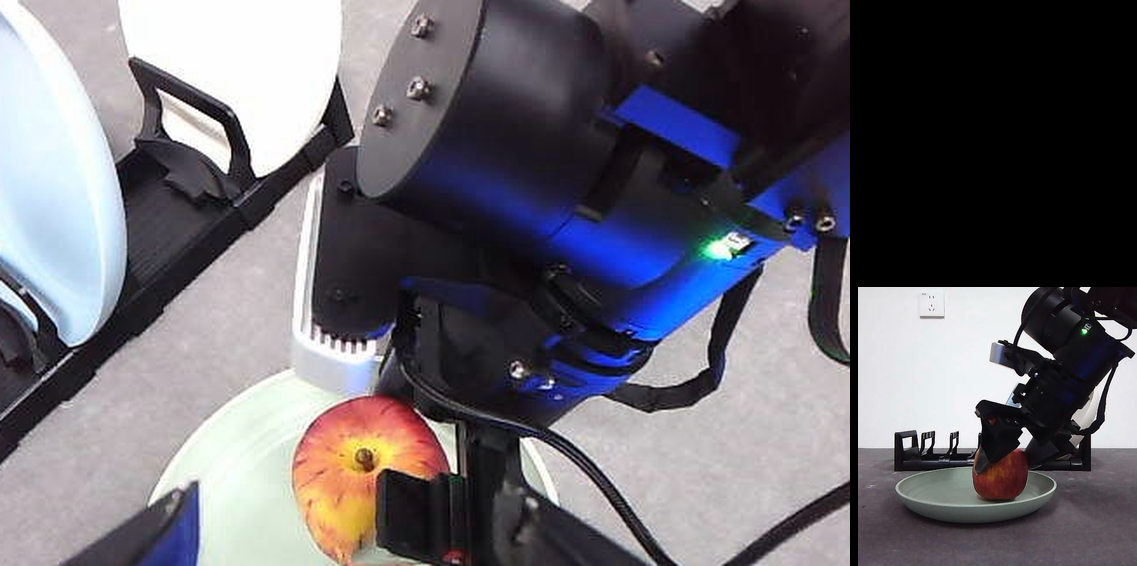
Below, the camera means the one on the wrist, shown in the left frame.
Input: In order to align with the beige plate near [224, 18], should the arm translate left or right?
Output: Left.
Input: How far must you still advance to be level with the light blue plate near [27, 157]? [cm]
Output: 34.9 centimeters.
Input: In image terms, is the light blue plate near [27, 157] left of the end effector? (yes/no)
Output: Yes.
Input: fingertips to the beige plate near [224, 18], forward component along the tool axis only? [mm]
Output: 427 millimeters.
